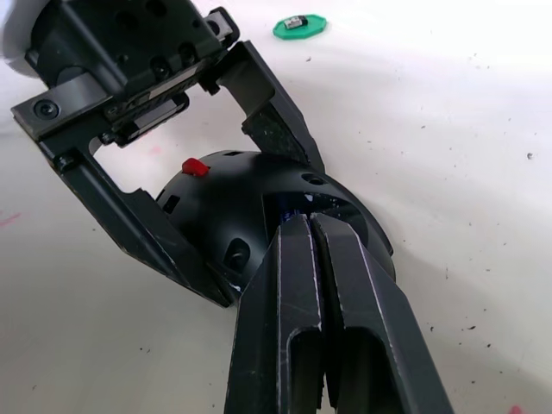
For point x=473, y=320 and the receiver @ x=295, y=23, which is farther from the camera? the receiver @ x=295, y=23
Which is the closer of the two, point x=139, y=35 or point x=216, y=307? point x=139, y=35
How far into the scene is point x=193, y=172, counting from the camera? approx. 14.0 centimeters
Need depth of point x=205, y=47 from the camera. approx. 11.5 centimeters
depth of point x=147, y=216 approx. 10.6 centimeters
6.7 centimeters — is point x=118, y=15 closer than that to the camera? nope
